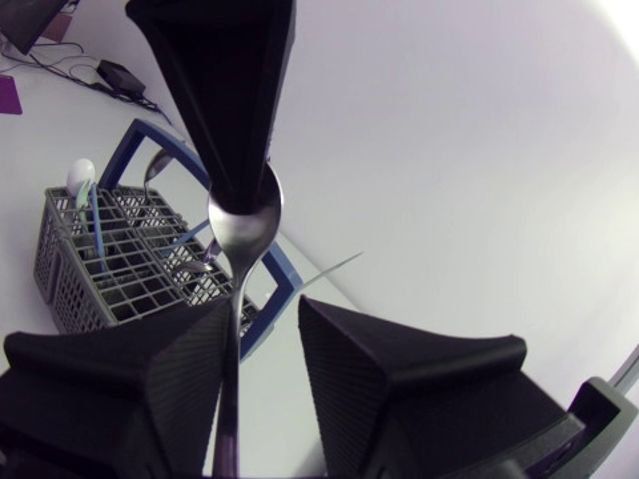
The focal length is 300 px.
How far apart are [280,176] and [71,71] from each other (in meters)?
0.848

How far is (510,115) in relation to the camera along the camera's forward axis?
602 millimetres

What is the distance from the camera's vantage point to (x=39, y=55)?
55.8 centimetres

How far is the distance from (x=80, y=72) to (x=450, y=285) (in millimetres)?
1363

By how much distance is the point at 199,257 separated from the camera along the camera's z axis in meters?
0.293

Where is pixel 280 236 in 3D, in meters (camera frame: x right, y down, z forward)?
(-0.103, -0.009, 0.793)

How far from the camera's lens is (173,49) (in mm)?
68

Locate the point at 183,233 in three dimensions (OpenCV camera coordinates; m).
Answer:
(-0.142, -0.005, 0.295)

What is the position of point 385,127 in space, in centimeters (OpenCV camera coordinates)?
(17.1, -27.5, 70.7)

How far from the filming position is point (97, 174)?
43.3cm

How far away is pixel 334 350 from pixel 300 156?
0.760m

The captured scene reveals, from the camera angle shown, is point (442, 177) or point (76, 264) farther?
point (442, 177)

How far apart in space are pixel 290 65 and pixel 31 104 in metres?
0.697

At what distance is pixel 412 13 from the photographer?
62.8cm

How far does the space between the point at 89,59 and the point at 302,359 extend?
56.66 inches

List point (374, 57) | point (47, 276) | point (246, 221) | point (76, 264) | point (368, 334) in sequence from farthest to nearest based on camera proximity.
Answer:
1. point (374, 57)
2. point (47, 276)
3. point (76, 264)
4. point (246, 221)
5. point (368, 334)

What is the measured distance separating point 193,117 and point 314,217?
0.717 metres

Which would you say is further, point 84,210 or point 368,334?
point 84,210

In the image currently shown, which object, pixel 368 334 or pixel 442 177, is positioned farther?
pixel 442 177

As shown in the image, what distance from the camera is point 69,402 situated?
0.028 metres

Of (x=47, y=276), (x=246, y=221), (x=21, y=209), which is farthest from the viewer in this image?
(x=21, y=209)

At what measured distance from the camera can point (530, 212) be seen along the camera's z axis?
626mm

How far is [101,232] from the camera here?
20.9 cm
